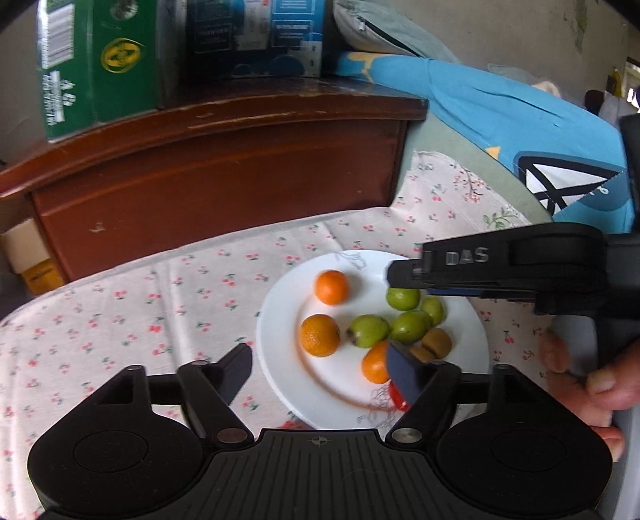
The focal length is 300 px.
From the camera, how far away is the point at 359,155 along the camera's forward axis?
34.3 centimetres

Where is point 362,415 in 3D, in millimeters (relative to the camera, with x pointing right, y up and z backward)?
(30, -98, -194)

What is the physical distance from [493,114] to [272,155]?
24.3cm

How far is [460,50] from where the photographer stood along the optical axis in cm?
66.1

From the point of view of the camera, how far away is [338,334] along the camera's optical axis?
0.229m

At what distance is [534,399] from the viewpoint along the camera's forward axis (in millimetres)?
69

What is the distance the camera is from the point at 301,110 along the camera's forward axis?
0.836 ft

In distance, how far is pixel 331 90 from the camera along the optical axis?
0.279 m

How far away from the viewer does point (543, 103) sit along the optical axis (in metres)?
0.190

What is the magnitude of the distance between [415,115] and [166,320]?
363mm

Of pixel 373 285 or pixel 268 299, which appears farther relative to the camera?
pixel 373 285

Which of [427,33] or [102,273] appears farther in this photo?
[427,33]

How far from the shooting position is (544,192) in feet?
0.725

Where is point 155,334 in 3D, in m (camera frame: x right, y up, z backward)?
(-0.149, -0.052, -0.237)

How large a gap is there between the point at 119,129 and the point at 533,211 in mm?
388

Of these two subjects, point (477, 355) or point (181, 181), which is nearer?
point (477, 355)

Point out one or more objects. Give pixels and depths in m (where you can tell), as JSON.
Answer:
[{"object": "blue carton", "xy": [256, 36], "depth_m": 0.356}, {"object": "white plate", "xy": [286, 308], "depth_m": 0.260}, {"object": "dark wooden cabinet", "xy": [224, 176], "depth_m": 0.279}, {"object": "orange", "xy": [320, 335], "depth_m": 0.221}, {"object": "green carton", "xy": [100, 67]}]

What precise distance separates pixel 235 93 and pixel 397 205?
0.849 ft
